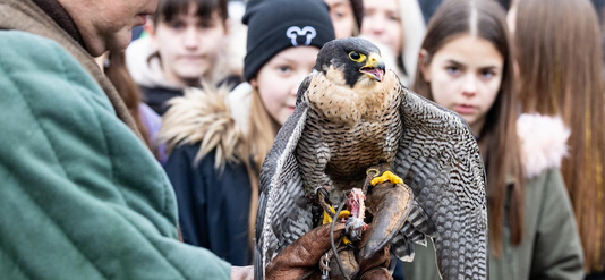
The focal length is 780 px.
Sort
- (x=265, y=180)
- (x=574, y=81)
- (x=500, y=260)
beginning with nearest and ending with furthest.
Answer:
1. (x=265, y=180)
2. (x=500, y=260)
3. (x=574, y=81)

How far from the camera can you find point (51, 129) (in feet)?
5.02

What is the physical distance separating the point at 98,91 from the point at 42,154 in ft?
0.68

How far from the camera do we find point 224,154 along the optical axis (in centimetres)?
343

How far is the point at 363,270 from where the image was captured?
7.88 feet

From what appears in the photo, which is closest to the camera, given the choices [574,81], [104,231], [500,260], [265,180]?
[104,231]

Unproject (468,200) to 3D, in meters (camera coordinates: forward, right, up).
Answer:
(2.57, 0.55, -0.20)

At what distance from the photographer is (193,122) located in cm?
352

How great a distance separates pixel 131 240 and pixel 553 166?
256 cm

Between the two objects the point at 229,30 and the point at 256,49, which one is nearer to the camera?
the point at 256,49

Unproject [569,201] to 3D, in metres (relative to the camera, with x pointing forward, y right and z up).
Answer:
(3.75, 1.29, -0.30)

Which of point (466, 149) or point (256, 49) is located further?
point (256, 49)

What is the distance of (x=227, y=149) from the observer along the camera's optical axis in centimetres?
343

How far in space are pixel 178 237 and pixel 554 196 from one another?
2.26 meters

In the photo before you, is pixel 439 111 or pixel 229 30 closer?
pixel 439 111

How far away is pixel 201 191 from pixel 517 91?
1.54 meters

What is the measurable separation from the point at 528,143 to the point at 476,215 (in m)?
1.14

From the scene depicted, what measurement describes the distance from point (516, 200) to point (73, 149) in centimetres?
239

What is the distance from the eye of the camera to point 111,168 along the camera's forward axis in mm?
1605

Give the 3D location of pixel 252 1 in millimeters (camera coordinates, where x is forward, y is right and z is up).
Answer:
(3882, -249, 684)

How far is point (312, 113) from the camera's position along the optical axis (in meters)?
2.57

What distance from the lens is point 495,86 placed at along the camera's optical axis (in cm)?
358

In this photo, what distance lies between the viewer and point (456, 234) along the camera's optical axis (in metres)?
2.59
